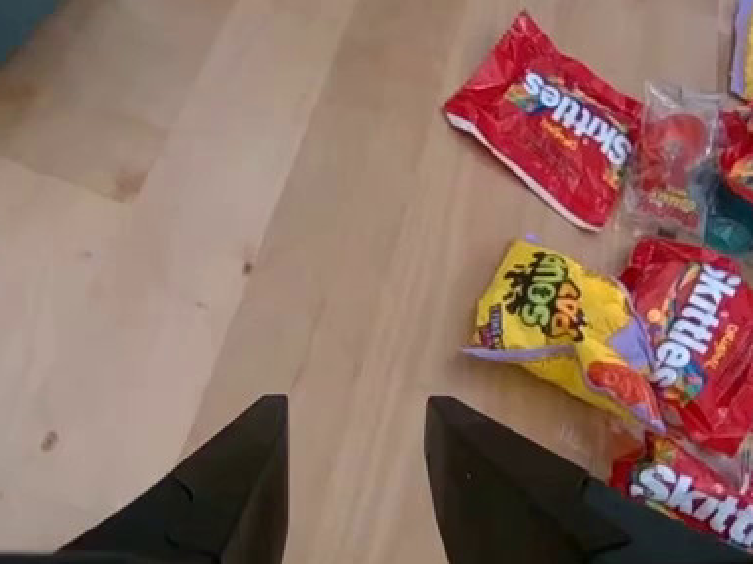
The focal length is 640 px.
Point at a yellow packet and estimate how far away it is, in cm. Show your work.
Location: (556, 324)
Endpoints: (487, 292), (651, 361)
Size in the image = √((651 - 487)² + (361 - 292)²) = 178 px
True size ≈ 6.1 cm
Distance = focal length · true size / size in the image = 640 · 6.1 / 178 = 21.9 cm
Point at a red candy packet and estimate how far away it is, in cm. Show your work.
Location: (539, 109)
Endpoints: (484, 63), (624, 179)
Size in the image = √((624 - 484)² + (179 - 63)²) = 182 px
True size ≈ 7.9 cm
Distance = focal length · true size / size in the image = 640 · 7.9 / 182 = 27.8 cm
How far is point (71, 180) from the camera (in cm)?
22.1
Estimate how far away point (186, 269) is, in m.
0.220
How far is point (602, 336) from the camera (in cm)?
21.7
